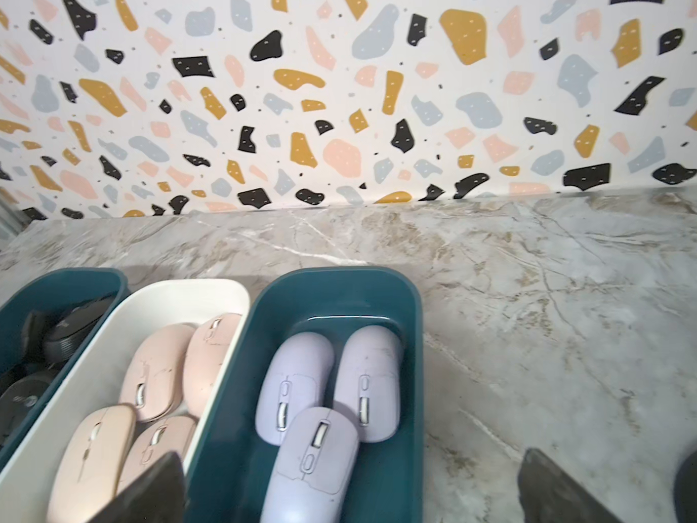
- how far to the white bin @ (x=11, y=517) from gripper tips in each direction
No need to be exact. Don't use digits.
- Twenty-six centimetres to the left / eighteen centimetres down / nine centimetres forward.
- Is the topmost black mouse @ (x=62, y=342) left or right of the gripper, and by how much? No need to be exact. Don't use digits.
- Thirty centimetres to the left.
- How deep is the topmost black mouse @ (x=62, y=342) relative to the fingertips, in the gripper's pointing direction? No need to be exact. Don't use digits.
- Twenty-two centimetres.
